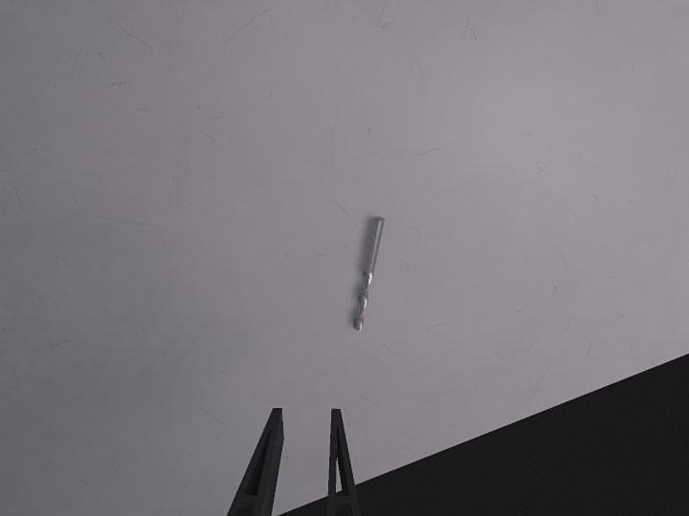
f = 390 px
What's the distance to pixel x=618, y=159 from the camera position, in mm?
around 192 mm
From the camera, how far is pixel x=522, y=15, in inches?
around 6.6 in
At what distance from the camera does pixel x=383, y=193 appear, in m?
around 0.194 m
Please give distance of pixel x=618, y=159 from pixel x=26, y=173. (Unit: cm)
around 28.4 cm
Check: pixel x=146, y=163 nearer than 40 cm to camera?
yes
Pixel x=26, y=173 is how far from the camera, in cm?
around 18.4 cm
